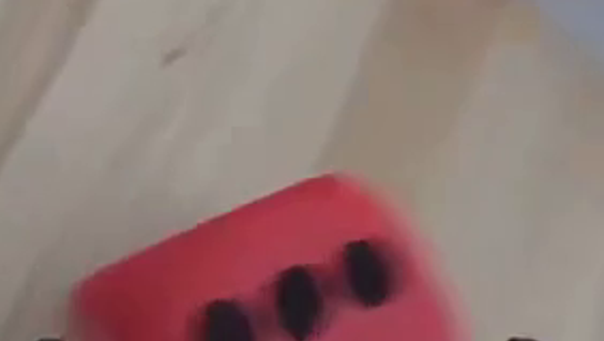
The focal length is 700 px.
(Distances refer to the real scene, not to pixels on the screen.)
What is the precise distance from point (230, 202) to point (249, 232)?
0.083m

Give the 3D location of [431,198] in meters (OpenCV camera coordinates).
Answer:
(0.049, 0.011, 0.273)

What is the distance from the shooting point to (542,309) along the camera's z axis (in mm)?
286

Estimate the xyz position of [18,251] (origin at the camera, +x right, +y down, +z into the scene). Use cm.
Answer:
(-8.5, 2.4, 19.9)

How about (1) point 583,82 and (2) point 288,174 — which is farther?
(1) point 583,82

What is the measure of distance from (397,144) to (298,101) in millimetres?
43

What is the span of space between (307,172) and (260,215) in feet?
0.314

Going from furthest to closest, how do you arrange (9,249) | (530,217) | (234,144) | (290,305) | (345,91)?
1. (530,217)
2. (345,91)
3. (234,144)
4. (9,249)
5. (290,305)

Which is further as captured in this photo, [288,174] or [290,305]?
[288,174]

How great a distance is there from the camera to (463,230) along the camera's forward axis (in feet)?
0.908

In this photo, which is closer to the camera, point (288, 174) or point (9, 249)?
point (9, 249)

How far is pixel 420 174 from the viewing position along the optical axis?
0.273 metres

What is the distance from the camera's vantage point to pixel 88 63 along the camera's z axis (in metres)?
0.223

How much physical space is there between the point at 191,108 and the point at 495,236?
132 millimetres

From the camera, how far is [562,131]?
1.021 feet

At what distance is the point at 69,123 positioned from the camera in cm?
21.6

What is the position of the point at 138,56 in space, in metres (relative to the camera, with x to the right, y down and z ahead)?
(-0.054, -0.037, 0.231)

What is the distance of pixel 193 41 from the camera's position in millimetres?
242

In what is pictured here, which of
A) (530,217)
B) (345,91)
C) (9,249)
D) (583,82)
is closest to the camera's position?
(9,249)

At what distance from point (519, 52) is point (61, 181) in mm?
199

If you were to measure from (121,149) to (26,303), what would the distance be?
0.057 metres

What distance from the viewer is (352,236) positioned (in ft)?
0.529

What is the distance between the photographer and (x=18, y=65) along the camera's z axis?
0.696ft
